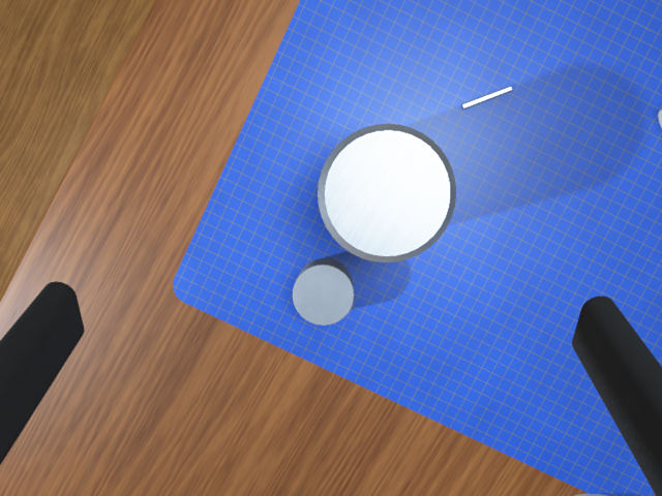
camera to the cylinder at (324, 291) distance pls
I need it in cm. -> Around 38.2 centimetres.
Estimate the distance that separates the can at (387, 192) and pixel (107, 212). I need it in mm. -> That's roughly 225 millimetres.
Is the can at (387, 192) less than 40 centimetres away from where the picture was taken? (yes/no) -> yes
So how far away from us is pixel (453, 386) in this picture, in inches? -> 16.6 inches.
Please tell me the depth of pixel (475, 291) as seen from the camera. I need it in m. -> Looks like 0.415 metres.
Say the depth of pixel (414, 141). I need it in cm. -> Estimated at 29.6 centimetres.
